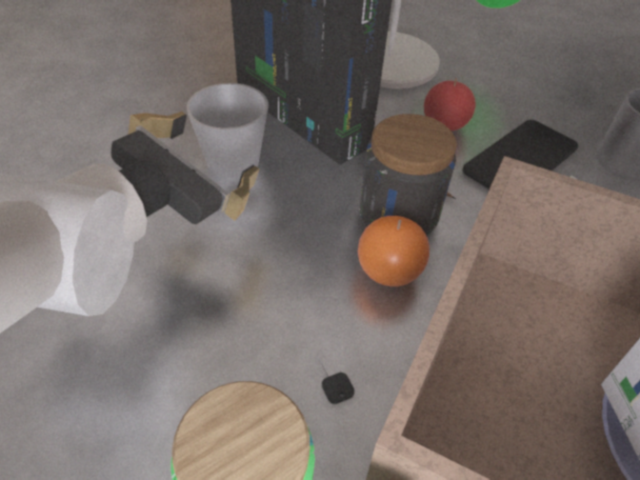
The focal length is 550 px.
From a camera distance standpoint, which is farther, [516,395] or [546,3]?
[546,3]

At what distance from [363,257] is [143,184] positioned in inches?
8.27

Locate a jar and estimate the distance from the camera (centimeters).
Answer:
(408, 170), 52.0 centimeters

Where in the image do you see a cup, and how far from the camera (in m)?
[229,112], 0.661 m

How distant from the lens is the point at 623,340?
0.52m

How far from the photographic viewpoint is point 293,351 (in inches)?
19.49

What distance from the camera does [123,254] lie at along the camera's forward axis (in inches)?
17.18

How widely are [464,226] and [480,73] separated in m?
0.33

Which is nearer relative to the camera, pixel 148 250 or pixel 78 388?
pixel 78 388

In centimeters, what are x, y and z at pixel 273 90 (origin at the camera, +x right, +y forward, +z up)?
(-5.9, 70.3, 19.0)

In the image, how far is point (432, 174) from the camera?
52.7cm

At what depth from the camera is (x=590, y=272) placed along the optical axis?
20.98 inches

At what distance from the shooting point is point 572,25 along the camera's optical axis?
946 mm

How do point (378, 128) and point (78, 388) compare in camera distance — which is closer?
point (78, 388)

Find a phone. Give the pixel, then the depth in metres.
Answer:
[522, 147], 0.698 metres

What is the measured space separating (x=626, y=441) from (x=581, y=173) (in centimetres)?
34.8

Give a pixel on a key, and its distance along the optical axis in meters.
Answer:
[335,383], 0.472 meters

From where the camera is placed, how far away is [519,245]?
1.806 feet

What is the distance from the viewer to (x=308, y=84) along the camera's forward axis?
2.104 feet

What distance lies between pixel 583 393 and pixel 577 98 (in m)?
0.48

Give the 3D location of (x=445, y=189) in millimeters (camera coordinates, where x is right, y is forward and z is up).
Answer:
(125, 552, 51)
